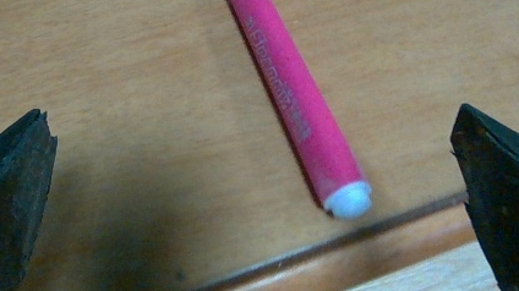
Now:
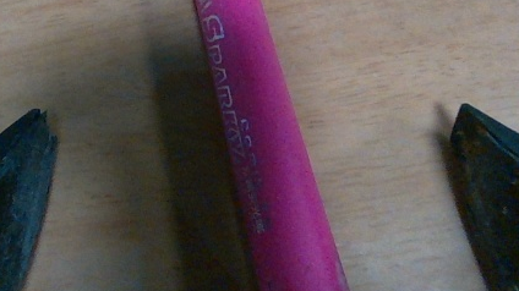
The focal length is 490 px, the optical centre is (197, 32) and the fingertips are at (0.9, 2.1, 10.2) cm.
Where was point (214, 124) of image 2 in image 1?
[264, 95]
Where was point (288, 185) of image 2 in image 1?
[318, 113]
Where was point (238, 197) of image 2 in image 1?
[287, 129]
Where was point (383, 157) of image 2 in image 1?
[369, 105]
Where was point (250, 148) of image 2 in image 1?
[292, 96]
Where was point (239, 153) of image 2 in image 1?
[285, 101]
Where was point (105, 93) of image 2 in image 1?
[193, 84]
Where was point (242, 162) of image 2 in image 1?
[288, 105]
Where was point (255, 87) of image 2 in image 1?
[291, 66]
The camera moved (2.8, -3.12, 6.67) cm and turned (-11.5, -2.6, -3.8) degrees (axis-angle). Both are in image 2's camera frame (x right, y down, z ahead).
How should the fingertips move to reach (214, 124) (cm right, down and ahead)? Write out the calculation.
Same point in image 1: (264, 95)
Lens distortion: small
With the camera's turn undone = (264, 95) rotated by (11.5, 2.6, 3.8) degrees = (285, 1)
Shift in y = 1 − 124 = -123 px
Pixels from centre = 1 − 32 = -31 px
Depth = (focal length × move down − pixels from centre × move ahead) ÷ shift = (490 × (-3.12) − (-31) × 6.67) ÷ (-123) = (-1528.8 − (-206.77)) ÷ (-123) = -1322.03 ÷ (-123) = 10.7 cm
Right of the camera = (x − centre x) × depth ÷ focal length = (214 − 197) × 10.7 ÷ 490 = 0.4 cm
Down from the camera = (y − centre y) × depth ÷ focal length = (124 − 32) × 10.7 ÷ 490 = 2.0 cm
From the fingertips = (right, down, depth) − fingertips = (0.4, 2.0, 10.7) − (0.9, 2.1, 10.2) = (-0.5, -0.1, 0.5) cm
Would closing now pinch that exact spot? maybe
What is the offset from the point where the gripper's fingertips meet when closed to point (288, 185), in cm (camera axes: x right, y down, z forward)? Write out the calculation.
Same point in image 1: (318, 113)
Lens distortion: small
With the camera's turn undone = (318, 113) rotated by (11.5, 2.6, 3.8) degrees = (338, 23)
Shift in y = 23 − 185 = -162 px
Pixels from centre = 23 − 32 = -9 px
Depth = (focal length × move down − pixels from centre × move ahead) ÷ shift = (490 × (-3.12) − (-9) × 6.67) ÷ (-162) = (-1528.8 − (-60.03)) ÷ (-162) = -1468.77 ÷ (-162) = 9.1 cm
Right of the camera = (x − centre x) × depth ÷ focal length = (288 − 197) × 9.1 ÷ 490 = 1.7 cm
Down from the camera = (y − centre y) × depth ÷ focal length = (185 − 32) × 9.1 ÷ 490 = 2.8 cm
From the fingertips = (right, down, depth) − fingertips = (1.7, 2.8, 9.1) − (0.9, 2.1, 10.2) = (0.8, 0.7, -1.1) cm
Would closing now pinch that exact spot? yes
